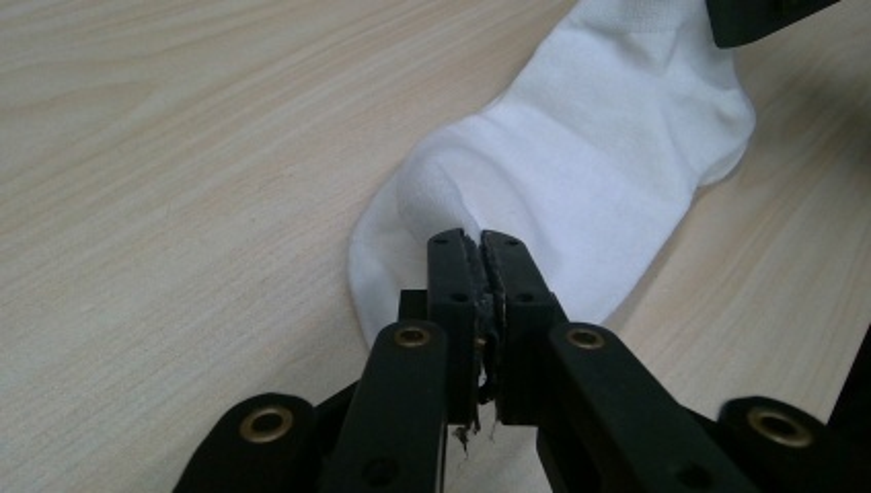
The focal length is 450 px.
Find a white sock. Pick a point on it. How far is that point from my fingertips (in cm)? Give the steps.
Where the fingertips would meet: at (473, 276), depth ~ 11.4 cm
White sock: at (570, 169), depth ~ 15.8 cm
Ahead = object depth - fingertip depth = 15.8 - 11.4 = 4.4 cm
Right of the fingertips ~ 3.8 cm
Down from the fingertips ~ -3.5 cm
Distance = sqrt(ahead**2 + right**2 + down**2) = sqrt(4.4**2 + 3.8**2 + (-3.5)**2) = 6.8 cm
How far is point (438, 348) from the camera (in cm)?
6.7
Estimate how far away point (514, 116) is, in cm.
16.5
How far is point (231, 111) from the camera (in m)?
0.16
